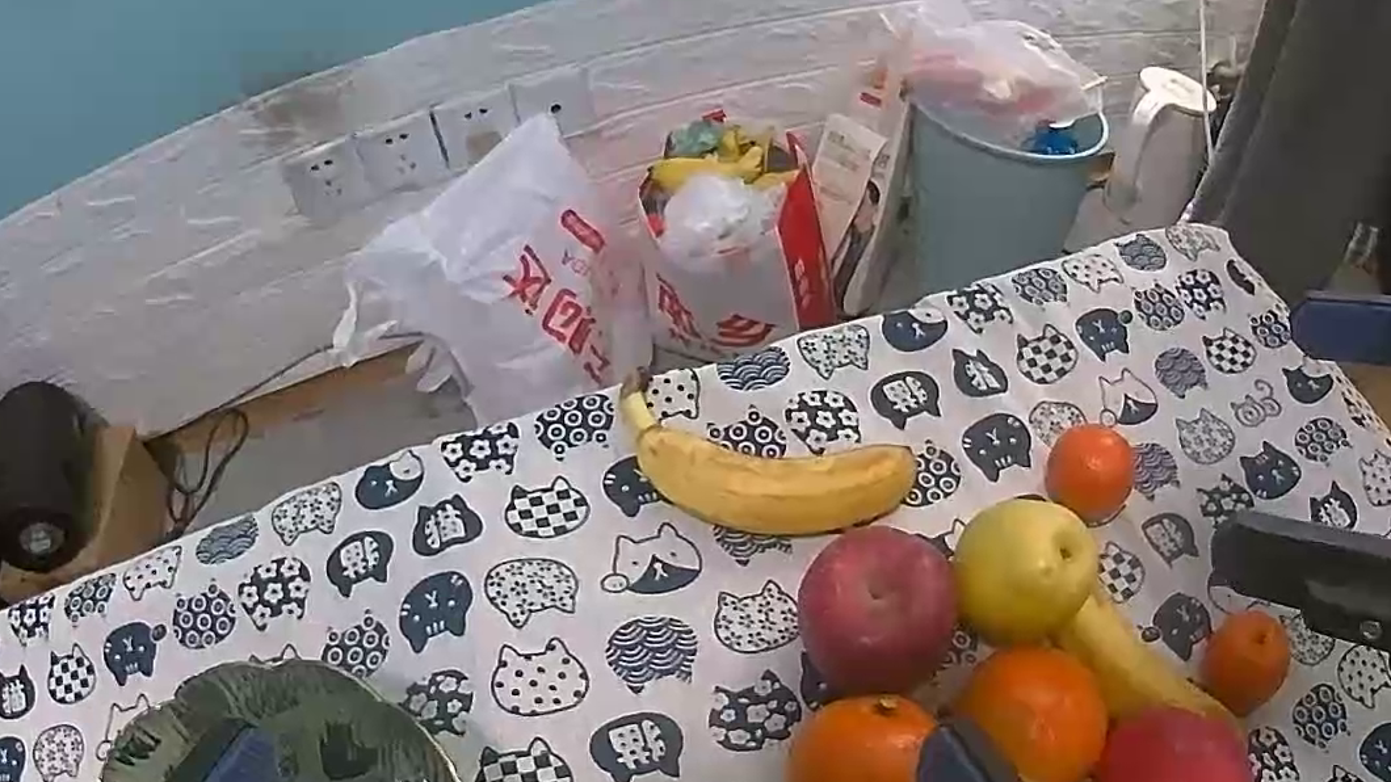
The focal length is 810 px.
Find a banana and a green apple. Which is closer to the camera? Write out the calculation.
Banana: at (761, 495), depth ≈ 36.4 cm
Green apple: at (1024, 560), depth ≈ 28.3 cm
Comparison: 28.3 < 36.4
Answer: green apple
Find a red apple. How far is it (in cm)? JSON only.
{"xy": [877, 591], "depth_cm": 30.4}
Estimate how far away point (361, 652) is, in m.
0.376
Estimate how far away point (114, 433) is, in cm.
91.1
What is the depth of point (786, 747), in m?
0.326
